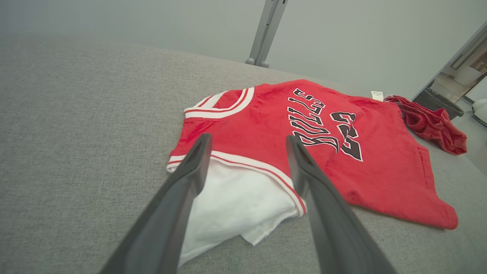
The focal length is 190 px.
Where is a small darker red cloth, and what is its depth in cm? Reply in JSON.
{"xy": [430, 124], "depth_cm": 38.0}
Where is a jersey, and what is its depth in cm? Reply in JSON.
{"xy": [349, 128], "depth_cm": 30.8}
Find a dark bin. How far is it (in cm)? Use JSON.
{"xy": [430, 99], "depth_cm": 101.9}
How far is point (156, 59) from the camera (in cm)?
33.3
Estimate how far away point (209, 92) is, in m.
0.294
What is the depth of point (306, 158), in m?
0.087
